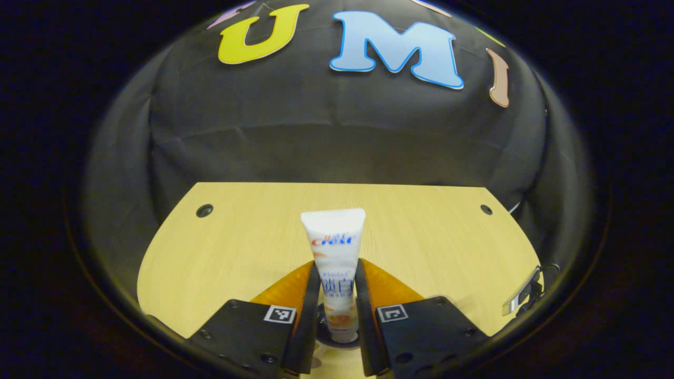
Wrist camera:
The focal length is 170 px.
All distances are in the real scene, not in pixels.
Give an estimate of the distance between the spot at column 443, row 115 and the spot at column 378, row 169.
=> 313 mm.
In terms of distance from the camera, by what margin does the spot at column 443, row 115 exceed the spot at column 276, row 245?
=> 90 mm.
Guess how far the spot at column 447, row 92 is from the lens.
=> 352 mm.
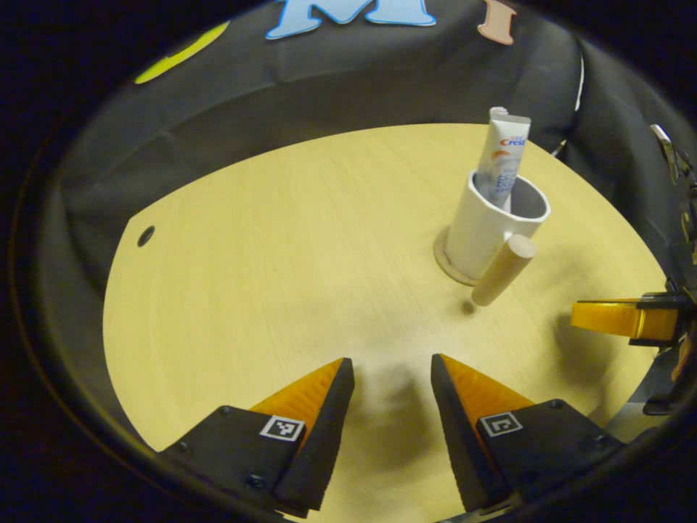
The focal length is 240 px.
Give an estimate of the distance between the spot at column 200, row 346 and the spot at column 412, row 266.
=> 304 mm.
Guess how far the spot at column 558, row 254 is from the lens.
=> 247 mm.
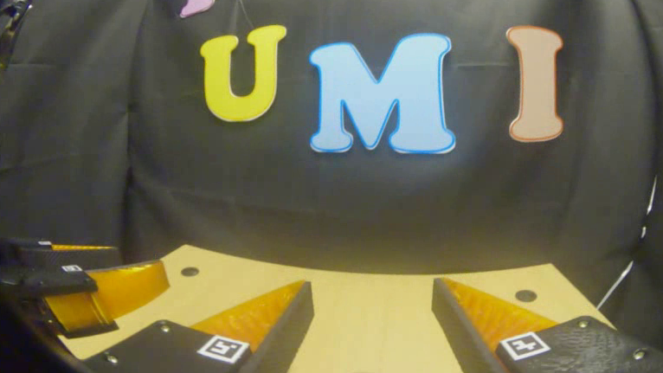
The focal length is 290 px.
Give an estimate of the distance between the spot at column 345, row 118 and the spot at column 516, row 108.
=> 375 mm.
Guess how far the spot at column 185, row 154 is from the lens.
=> 814 mm.
